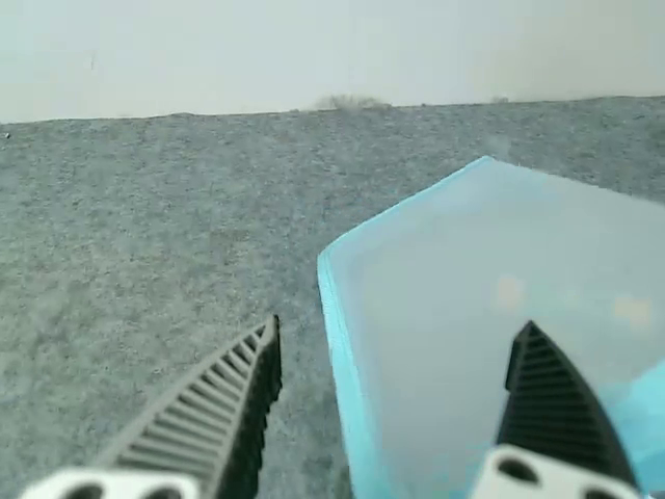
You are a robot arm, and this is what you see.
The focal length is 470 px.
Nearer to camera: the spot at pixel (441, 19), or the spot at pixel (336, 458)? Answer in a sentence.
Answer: When the spot at pixel (441, 19) and the spot at pixel (336, 458) are compared by distance to the camera, the closer is the spot at pixel (336, 458).
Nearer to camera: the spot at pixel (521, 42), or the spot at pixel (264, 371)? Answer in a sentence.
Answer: When the spot at pixel (521, 42) and the spot at pixel (264, 371) are compared by distance to the camera, the closer is the spot at pixel (264, 371).
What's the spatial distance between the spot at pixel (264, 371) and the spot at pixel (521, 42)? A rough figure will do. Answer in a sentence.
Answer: A string stretched from the spot at pixel (264, 371) to the spot at pixel (521, 42) would measure 0.37 metres.
